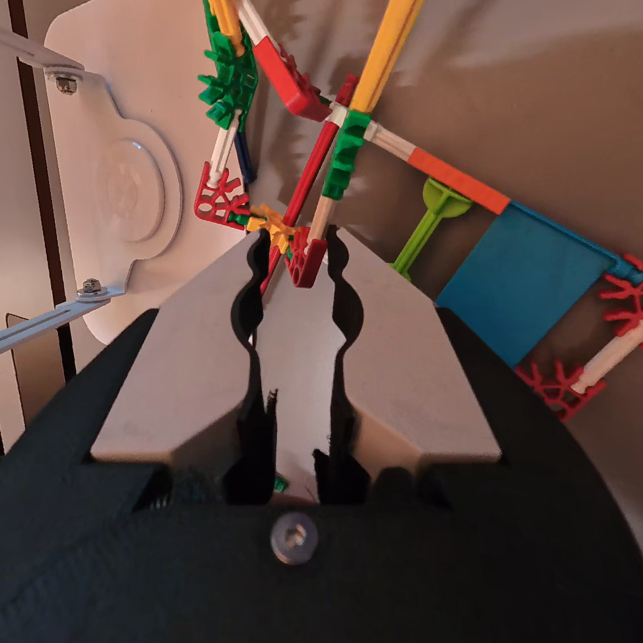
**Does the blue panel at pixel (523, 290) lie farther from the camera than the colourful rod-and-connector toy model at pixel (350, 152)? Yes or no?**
yes

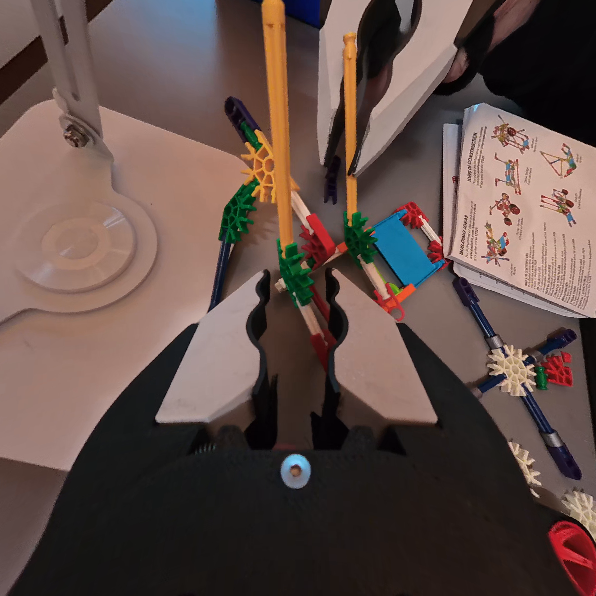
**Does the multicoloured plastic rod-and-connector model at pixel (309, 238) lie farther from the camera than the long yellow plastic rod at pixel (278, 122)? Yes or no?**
yes

